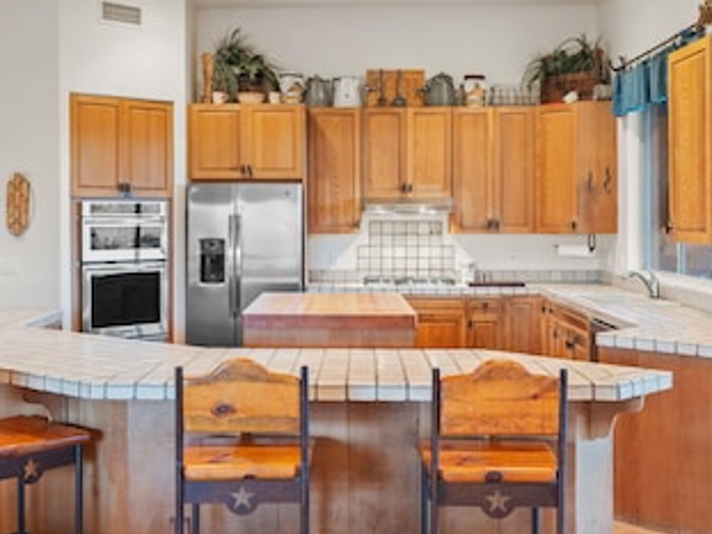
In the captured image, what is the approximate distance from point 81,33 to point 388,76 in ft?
7.99

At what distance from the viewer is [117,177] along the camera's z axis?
625 centimetres

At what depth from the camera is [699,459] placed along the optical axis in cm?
409

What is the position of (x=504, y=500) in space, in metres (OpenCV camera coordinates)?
(0.45, 0.70, 2.72)

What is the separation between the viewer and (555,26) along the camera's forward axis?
7.26 metres

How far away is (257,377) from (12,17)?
173 inches

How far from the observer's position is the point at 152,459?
3.27m

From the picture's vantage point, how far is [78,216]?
6052mm

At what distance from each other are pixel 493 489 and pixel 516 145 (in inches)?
180

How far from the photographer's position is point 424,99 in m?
7.06

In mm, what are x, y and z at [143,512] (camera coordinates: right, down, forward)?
(-787, 898, 3273)

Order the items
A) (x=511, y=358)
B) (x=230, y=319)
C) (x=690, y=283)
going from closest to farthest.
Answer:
(x=511, y=358) → (x=690, y=283) → (x=230, y=319)

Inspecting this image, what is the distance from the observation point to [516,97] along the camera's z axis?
23.9 feet

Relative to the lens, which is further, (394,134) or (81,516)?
(394,134)

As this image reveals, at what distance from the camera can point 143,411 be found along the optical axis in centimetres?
325

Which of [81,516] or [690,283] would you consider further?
[690,283]

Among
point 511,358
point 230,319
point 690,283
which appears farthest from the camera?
point 230,319

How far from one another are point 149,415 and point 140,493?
29 cm

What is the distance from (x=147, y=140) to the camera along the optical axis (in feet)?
21.0

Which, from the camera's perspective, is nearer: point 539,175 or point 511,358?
point 511,358

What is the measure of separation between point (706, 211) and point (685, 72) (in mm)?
751

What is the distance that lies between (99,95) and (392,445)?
12.9 feet

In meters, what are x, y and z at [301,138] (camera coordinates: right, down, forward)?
(-0.43, -0.99, 6.69)
